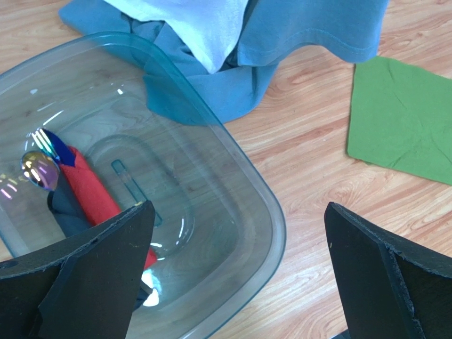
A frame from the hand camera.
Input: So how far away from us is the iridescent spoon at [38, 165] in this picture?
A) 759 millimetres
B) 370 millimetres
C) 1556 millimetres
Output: B
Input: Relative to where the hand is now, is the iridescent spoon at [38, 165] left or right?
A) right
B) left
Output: B
